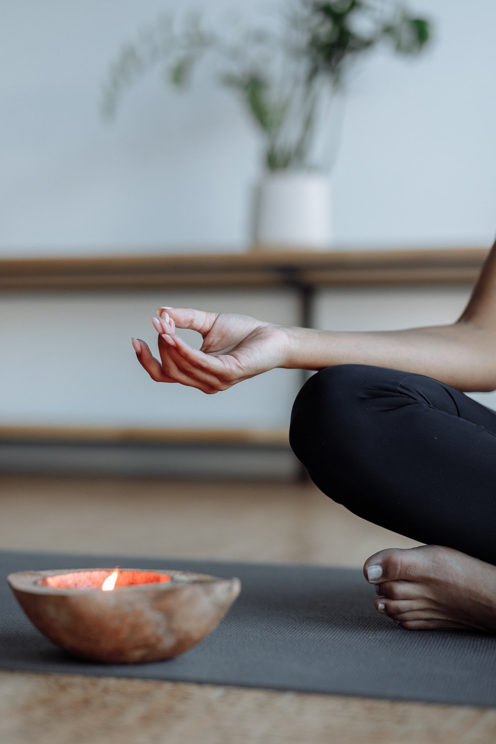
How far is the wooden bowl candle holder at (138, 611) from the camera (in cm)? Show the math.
Opposite edges: (11, 589), (241, 589)
Physical size ≈ 17.5 cm
Size in the image = 241 - 11 = 230 px
Focal length ≈ 1910 px
Depth = focal length · physical size / size in the image = 1910 · 17.5 / 230 = 145.3 cm
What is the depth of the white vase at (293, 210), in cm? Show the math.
Opposite edges: (293, 171), (293, 248)
Physical size ≈ 12.9 cm
Size in the image = 248 - 171 = 77 px
Depth = focal length · physical size / size in the image = 1910 · 12.9 / 77 = 320.0 cm
